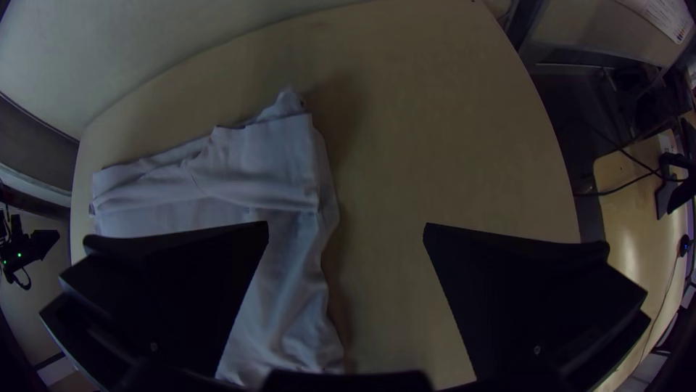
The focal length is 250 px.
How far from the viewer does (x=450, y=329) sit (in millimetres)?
221

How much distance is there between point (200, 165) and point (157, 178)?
10.5 cm

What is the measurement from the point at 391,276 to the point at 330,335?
3.73 inches

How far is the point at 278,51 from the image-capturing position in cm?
36.9

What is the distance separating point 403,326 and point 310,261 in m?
0.129

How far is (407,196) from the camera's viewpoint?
0.903 feet

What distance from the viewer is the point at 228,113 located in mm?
349

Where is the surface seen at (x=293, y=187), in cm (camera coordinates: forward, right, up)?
(27.0, -5.9, -2.4)

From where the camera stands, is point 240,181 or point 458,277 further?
point 240,181

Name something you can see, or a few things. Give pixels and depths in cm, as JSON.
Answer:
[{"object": "shirt", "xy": [267, 160], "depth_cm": 27.8}]

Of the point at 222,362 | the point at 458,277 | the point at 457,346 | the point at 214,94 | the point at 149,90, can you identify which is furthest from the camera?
the point at 149,90

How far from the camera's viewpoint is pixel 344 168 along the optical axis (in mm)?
296

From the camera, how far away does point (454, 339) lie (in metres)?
0.216

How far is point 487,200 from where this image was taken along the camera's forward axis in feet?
0.845

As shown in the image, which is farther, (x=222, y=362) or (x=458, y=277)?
(x=222, y=362)

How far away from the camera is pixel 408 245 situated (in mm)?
259

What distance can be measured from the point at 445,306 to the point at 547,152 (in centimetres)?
23.9

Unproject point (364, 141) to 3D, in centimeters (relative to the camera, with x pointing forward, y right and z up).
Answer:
(30.2, 2.1, 3.0)
